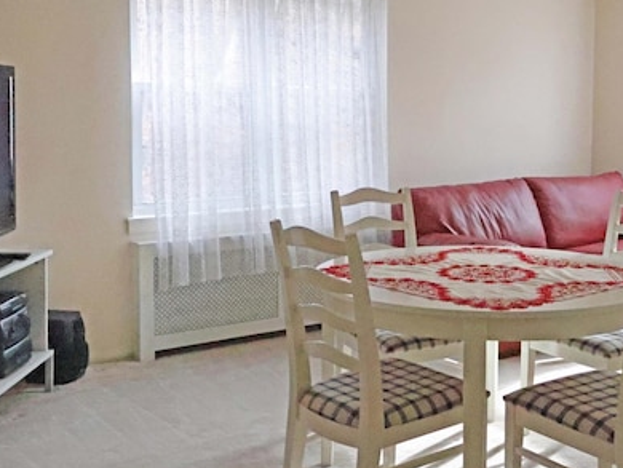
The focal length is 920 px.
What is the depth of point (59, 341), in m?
4.062
